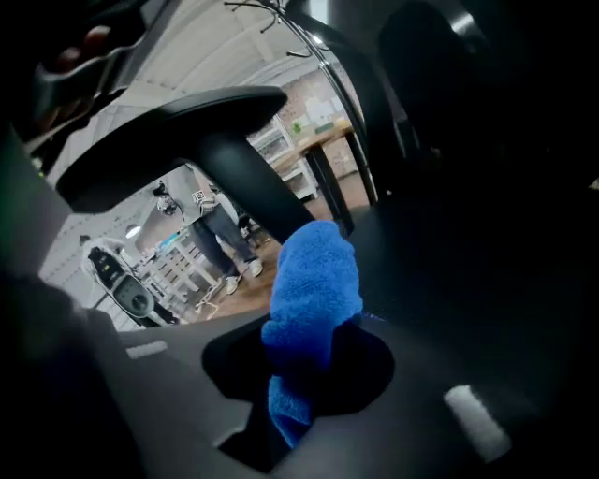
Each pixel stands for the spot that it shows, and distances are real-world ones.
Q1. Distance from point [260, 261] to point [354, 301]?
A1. around 1.462 m

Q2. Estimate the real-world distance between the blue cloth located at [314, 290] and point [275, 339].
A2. around 0.034 m

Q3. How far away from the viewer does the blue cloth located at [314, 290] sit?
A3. around 0.073 m

